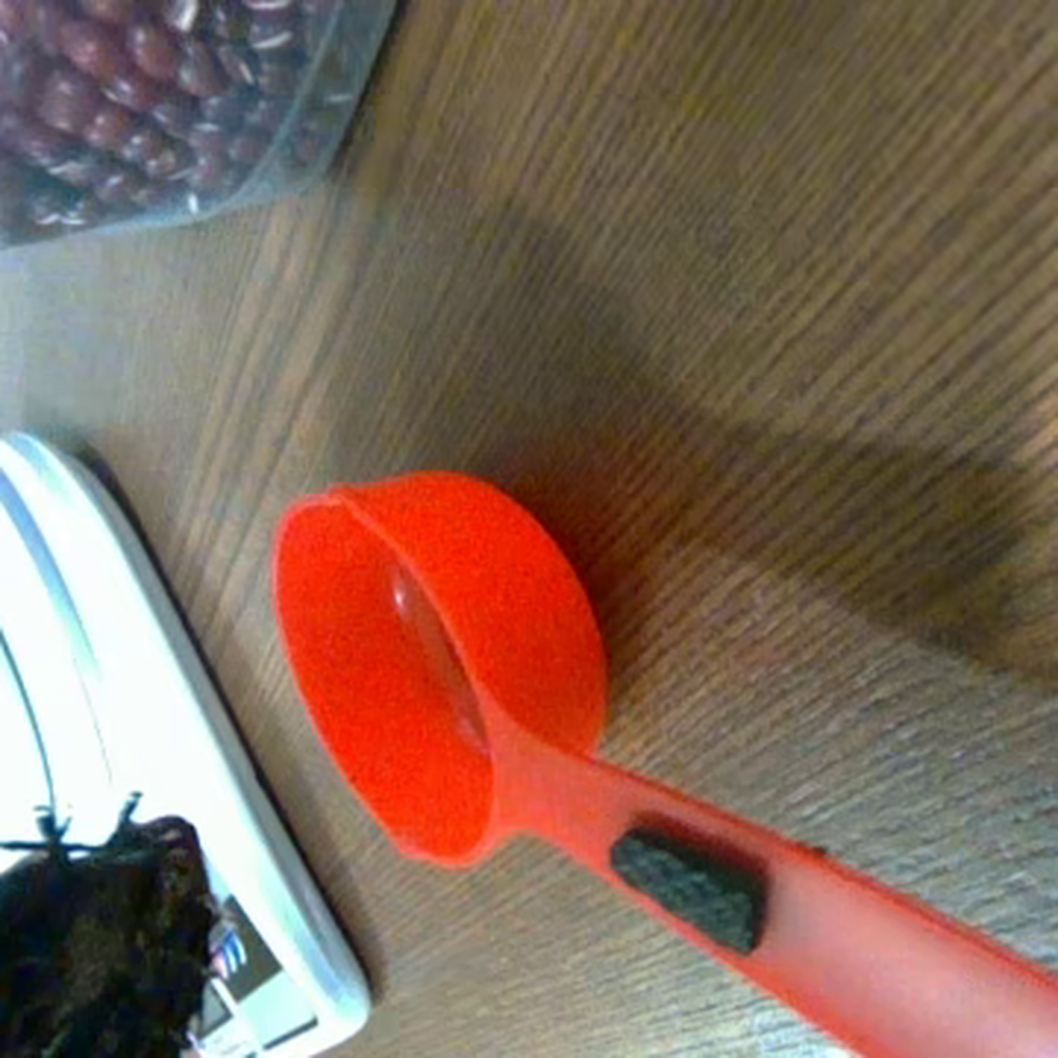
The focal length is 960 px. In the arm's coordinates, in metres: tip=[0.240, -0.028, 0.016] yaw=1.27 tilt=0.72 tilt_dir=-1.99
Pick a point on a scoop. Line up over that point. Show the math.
Scoop: pixel (451, 733)
Spot straight below the gripper: (850, 738)
Gap right in the image ≈ -0.068 m
Gap up in the image ≈ -0.021 m
Image right, in the arm's axes = (cos(yaw), sin(yaw)) = (cos(1.27), sin(1.27)) = (0.296, 0.955)
Image up, in the arm's axes = (-sin(yaw), cos(yaw)) = (-0.955, 0.296)
Move = gap right · image right + gap up · image up = -0.068 · (0.296, 0.955) + (-0.021) · (-0.955, 0.296) = (0.000, -0.071) m
Target = tip + move = (0.240, -0.028) + (0.000, -0.071) = (0.240, -0.099) m
Length of the move = √(0.000² + (-0.071)²) = 0.071 m
Lined up before moving (within 0.02 m)? 0.071 ≥ 0.02, so no
